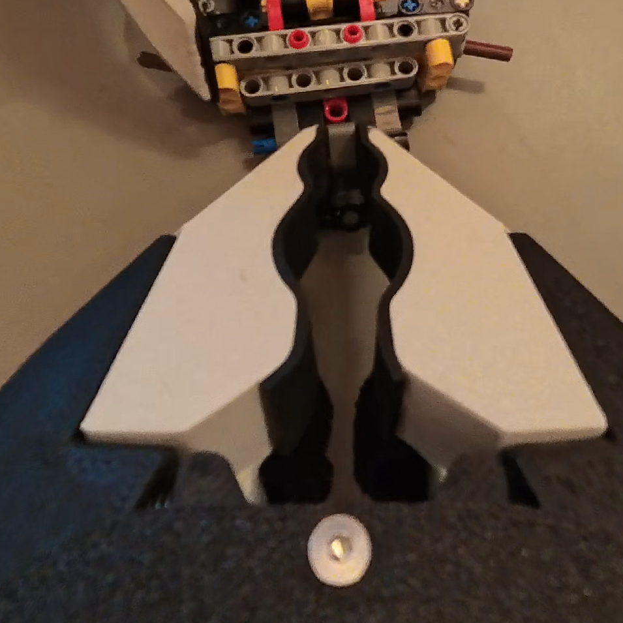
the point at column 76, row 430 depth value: 72 millimeters
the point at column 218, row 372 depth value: 76 millimeters
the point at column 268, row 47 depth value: 142 millimeters
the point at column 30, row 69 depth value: 178 millimeters
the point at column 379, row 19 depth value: 140 millimeters
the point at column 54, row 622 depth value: 54 millimeters
